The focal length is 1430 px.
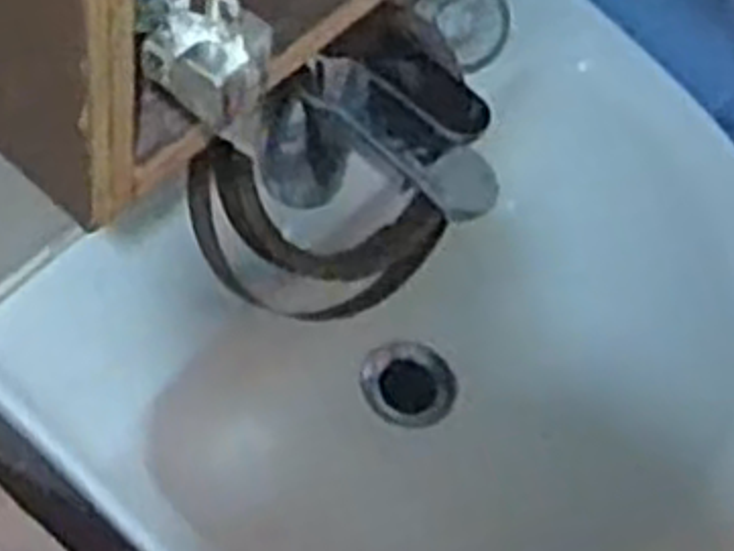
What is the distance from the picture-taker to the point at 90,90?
1.403 ft

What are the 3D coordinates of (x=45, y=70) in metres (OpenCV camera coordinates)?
(-0.101, -0.065, 0.441)

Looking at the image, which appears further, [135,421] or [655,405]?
[655,405]

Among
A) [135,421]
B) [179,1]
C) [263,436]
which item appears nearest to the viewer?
[179,1]

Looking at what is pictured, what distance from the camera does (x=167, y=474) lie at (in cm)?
86.2

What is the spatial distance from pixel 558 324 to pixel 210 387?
23.1 cm

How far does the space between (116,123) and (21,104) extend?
1.65 inches

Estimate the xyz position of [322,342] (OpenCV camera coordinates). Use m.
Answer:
(-0.030, 0.045, 0.959)

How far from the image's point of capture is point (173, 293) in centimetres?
82.2

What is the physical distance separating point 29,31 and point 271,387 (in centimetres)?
52.8

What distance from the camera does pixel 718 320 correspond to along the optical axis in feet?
3.056

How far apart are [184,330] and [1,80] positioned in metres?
0.356

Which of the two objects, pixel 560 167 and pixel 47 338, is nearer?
pixel 47 338

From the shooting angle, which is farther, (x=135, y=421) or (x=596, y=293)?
(x=596, y=293)

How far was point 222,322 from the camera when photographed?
32.47 inches

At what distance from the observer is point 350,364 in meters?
0.960

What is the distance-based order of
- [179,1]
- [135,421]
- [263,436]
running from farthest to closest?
1. [263,436]
2. [135,421]
3. [179,1]

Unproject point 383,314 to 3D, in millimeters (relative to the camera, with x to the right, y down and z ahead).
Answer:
(10, 26, 963)

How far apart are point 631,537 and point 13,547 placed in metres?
0.360

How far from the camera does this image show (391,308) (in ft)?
3.166

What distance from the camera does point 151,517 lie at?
770mm

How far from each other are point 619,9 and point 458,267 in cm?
19.8

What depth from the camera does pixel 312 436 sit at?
0.925 metres
